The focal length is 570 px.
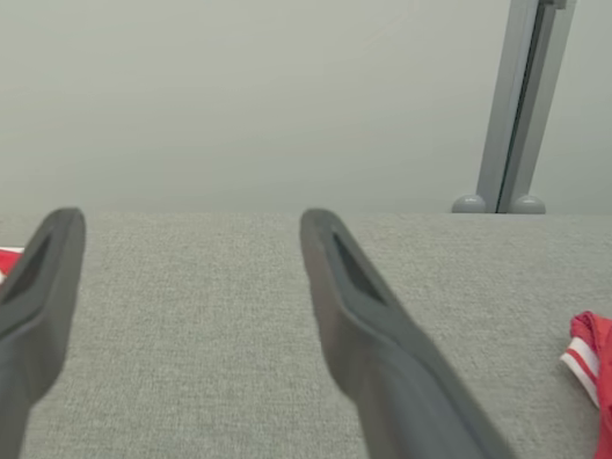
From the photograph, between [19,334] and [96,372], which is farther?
[96,372]

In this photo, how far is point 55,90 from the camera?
66.6 centimetres

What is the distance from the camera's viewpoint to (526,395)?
278 millimetres

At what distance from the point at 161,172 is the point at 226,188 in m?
0.089

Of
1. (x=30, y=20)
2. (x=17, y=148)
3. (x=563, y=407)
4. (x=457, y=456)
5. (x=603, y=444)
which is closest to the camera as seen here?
(x=457, y=456)

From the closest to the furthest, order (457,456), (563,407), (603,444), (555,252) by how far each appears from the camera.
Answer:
(457,456) < (603,444) < (563,407) < (555,252)

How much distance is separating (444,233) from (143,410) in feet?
0.832

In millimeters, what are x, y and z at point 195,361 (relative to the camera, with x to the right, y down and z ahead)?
(-55, 66, 284)

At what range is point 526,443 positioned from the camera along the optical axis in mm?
253

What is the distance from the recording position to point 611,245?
417 mm

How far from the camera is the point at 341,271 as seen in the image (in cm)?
9.1

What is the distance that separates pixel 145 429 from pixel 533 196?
2.122 feet

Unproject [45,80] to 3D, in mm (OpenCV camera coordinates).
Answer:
(-324, -187, 660)

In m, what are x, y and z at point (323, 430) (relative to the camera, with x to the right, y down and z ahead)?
(0.007, 0.086, 0.253)

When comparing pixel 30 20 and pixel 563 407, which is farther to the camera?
pixel 30 20

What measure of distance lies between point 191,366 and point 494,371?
0.145 metres

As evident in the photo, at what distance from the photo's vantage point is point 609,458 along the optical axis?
23.9 centimetres

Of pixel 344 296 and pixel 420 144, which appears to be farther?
pixel 420 144

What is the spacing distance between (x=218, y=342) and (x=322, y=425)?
0.238ft

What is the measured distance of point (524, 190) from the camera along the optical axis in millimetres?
766

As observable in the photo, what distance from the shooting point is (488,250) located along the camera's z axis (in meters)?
0.401

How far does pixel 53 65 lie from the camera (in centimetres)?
65.1

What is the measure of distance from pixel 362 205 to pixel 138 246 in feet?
1.362
